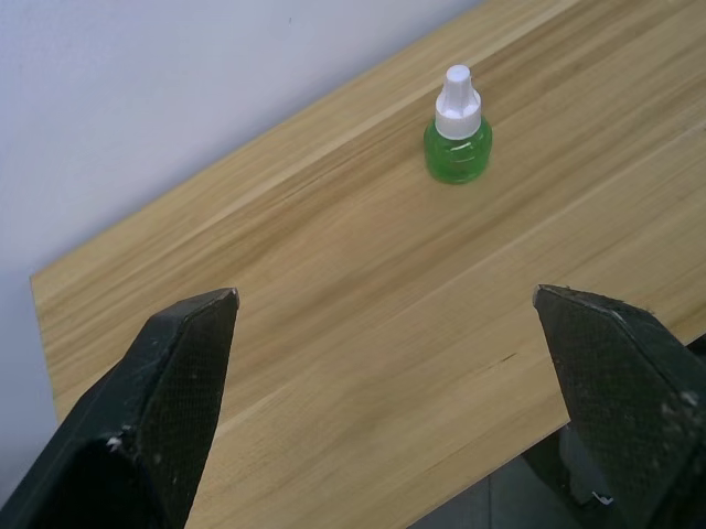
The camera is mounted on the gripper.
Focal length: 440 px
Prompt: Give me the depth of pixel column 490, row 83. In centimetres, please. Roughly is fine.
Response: 34 centimetres

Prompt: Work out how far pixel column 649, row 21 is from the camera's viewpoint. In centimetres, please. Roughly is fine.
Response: 32 centimetres

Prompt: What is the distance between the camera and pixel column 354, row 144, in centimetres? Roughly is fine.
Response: 35 centimetres

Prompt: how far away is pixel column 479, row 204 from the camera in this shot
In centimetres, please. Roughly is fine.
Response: 30 centimetres

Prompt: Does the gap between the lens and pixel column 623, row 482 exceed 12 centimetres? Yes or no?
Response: no

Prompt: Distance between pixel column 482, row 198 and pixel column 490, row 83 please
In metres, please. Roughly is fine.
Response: 0.11 metres

